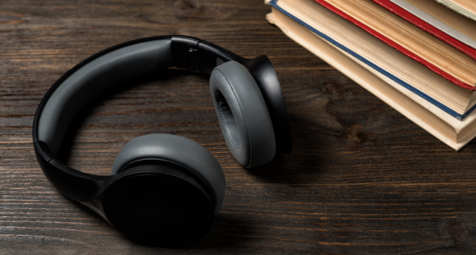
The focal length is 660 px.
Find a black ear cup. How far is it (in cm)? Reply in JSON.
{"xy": [164, 190], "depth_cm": 42.6}
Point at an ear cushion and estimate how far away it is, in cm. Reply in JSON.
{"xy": [179, 157], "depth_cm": 42.4}
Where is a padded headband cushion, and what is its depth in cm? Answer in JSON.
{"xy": [98, 85], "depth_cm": 53.8}
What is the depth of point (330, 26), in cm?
58.5
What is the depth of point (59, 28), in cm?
64.6
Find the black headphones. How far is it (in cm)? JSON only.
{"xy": [165, 162], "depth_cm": 42.4}
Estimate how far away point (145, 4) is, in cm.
67.7
